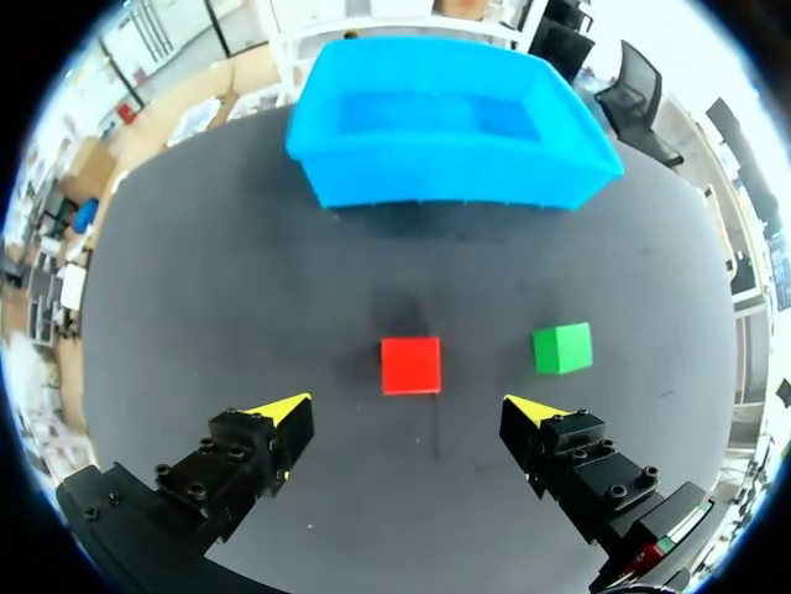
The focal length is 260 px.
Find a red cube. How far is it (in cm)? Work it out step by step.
Position in the image: (410, 364)
Edge pixels: (381, 366), (441, 366)
Size in the image = 441 - 381 = 60 px
Physical size ≈ 3.2 cm
Distance from the camera = focal length · physical size / size in the image = 260 · 3.2 / 60 = 13.9 cm
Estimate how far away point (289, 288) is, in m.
0.166
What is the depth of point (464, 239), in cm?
18.1
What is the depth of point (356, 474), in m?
0.144
